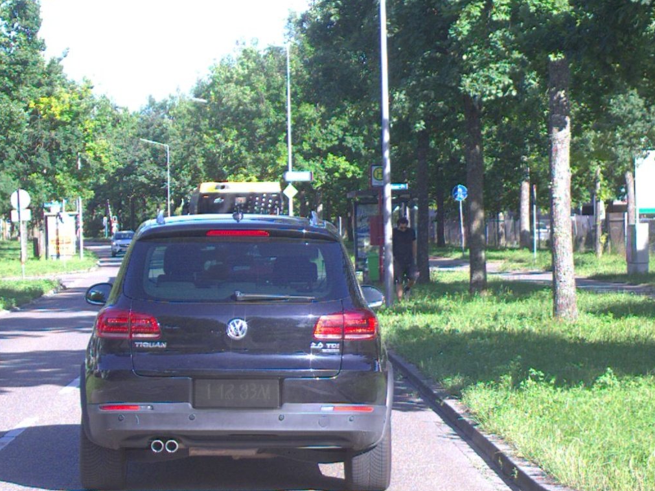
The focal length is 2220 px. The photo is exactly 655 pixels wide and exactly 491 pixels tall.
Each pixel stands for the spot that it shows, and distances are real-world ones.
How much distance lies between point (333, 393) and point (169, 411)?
2.95 feet

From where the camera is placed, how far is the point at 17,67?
5953 centimetres

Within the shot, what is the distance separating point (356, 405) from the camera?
12.1 m

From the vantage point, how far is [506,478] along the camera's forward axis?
14.3m

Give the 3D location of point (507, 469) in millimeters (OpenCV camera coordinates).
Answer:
(1204, 1491, 14861)

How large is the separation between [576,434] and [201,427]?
4.00 metres

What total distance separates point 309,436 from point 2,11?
160 ft

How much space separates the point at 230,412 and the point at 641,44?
9.72 m

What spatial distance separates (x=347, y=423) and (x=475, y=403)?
24.5 feet

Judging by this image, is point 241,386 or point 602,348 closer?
point 241,386

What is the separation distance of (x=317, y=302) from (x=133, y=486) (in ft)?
5.08

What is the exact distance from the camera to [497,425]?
55.0 feet

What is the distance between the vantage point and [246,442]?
12.1 metres

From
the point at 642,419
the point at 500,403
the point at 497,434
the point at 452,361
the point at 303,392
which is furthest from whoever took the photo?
the point at 452,361

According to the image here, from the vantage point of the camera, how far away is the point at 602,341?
84.9 ft

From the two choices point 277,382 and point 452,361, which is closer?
point 277,382

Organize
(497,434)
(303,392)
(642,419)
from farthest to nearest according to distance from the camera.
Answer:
(497,434)
(642,419)
(303,392)

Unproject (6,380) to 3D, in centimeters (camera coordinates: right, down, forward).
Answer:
(-354, 148, 2438)

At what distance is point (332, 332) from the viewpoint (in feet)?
40.0

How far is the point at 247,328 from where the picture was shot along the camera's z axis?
12033 millimetres

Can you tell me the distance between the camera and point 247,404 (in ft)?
39.1

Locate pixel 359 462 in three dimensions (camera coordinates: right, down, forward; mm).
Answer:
(187, 1245, 12808)
